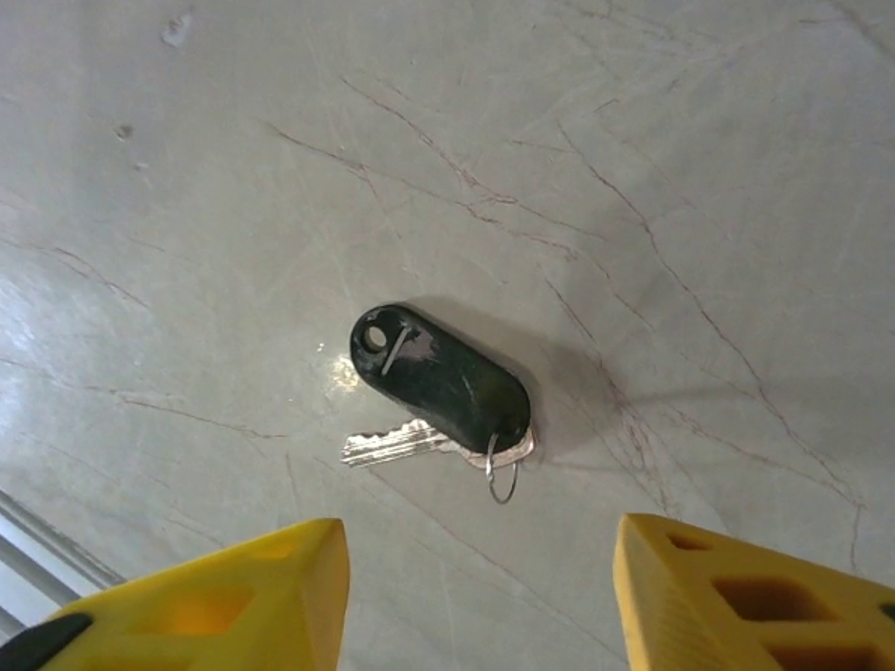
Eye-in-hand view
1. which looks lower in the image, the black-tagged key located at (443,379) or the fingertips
the fingertips
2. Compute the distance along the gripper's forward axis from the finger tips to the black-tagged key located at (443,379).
5.3 cm
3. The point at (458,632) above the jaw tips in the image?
no
